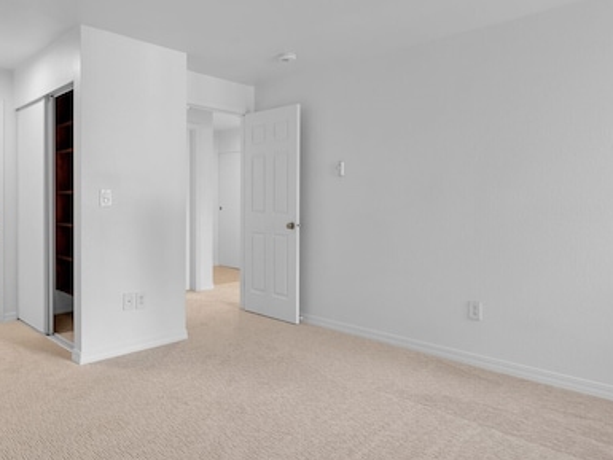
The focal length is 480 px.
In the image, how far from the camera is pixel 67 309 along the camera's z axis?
15.9 feet

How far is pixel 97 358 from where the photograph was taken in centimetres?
340

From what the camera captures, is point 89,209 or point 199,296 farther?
point 199,296

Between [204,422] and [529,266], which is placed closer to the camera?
[204,422]

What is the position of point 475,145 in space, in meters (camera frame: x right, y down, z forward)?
(1.18, -0.60, 3.37)

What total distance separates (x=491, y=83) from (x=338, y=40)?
45.2 inches

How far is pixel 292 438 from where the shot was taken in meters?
2.38

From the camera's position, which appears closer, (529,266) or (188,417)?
(188,417)

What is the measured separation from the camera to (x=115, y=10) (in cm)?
292

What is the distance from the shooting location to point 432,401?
2.84 m

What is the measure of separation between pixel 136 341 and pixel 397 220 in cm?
220

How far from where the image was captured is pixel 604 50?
2.80 meters

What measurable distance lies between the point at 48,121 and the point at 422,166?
3.03 meters

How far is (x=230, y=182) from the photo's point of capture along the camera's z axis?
8.02 m

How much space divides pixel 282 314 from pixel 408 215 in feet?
5.15

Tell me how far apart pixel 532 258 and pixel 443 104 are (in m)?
1.25

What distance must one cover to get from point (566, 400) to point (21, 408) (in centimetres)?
308

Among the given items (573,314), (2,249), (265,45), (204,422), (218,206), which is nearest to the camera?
(204,422)

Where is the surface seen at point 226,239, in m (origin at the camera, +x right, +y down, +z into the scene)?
(-1.37, 0.15, 8.19)

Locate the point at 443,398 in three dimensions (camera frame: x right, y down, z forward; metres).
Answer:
(0.80, 0.98, 2.88)

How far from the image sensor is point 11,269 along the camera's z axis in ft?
14.3

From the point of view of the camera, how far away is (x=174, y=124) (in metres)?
3.76

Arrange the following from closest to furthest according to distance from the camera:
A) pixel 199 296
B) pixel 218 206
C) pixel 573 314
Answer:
pixel 573 314, pixel 199 296, pixel 218 206
